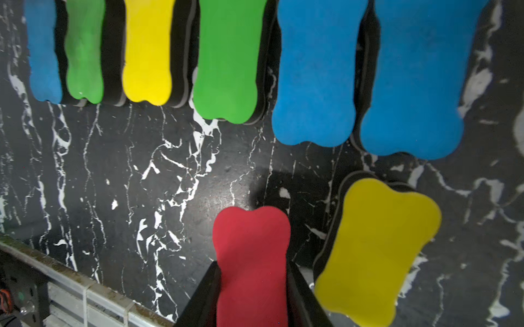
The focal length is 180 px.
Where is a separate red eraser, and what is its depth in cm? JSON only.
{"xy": [252, 235], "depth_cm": 8.5}
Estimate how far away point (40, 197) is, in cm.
20.1
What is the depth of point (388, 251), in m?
0.087
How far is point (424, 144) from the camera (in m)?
0.078
